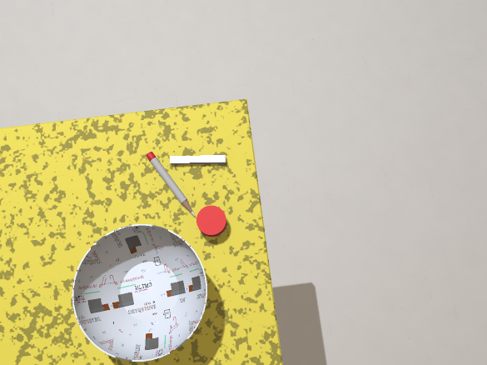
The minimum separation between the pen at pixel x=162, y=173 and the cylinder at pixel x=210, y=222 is 0.5 cm.
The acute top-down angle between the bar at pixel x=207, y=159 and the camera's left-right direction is 1°.
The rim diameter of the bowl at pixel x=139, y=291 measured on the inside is 15.9 cm.
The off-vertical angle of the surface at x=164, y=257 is 44°.
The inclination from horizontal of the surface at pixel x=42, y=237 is 0°.
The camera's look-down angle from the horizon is 78°.
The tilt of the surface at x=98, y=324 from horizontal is 62°.
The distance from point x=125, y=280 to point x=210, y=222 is 13.8 cm.
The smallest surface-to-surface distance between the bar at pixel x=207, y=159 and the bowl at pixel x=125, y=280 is 11.0 cm.
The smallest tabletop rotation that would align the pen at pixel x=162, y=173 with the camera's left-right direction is 53°.
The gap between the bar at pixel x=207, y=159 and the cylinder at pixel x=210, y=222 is 6.3 cm.
